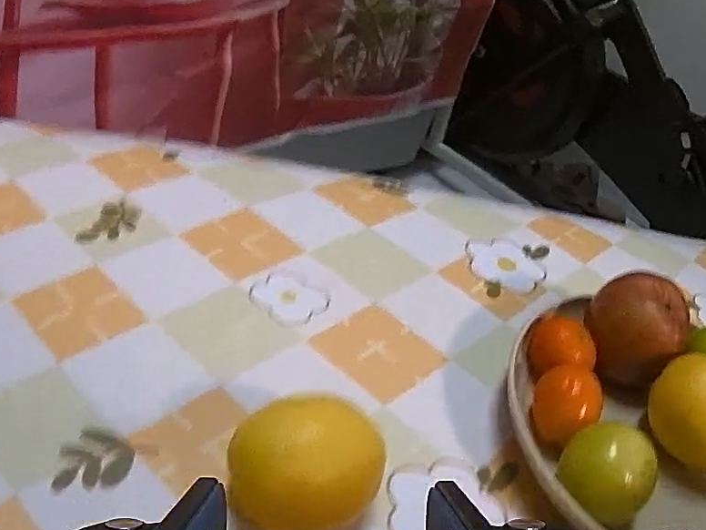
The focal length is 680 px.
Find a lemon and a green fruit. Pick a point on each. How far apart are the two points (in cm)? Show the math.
Lemon: pixel (308, 460), depth ≈ 23.9 cm
Green fruit: pixel (607, 464), depth ≈ 26.9 cm
Difference across the image ≈ 12.7 cm
Depth difference = 26.9 − 23.9 = 3.0 cm
Total distance = √(difference across the image² + depth difference²) = √(12.7² + 3.0²) = 13.0 cm
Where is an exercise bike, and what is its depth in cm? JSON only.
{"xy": [541, 86], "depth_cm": 124.8}
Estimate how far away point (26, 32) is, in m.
0.666
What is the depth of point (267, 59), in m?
0.944
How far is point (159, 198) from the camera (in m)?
0.419
